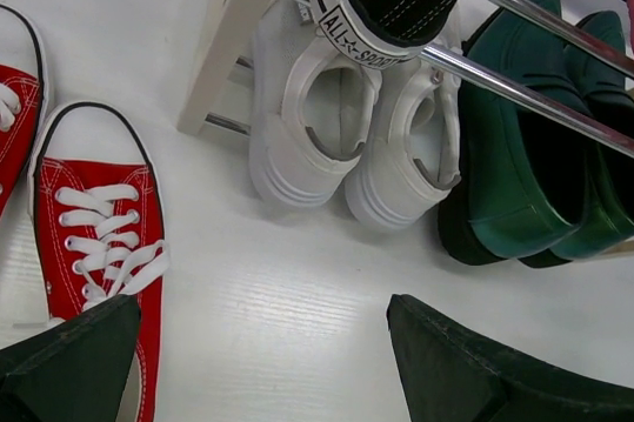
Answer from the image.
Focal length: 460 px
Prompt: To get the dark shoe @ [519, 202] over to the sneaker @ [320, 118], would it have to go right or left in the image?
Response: left

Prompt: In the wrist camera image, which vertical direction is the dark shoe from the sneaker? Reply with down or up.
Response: down

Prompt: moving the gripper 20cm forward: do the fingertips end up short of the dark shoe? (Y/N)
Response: N

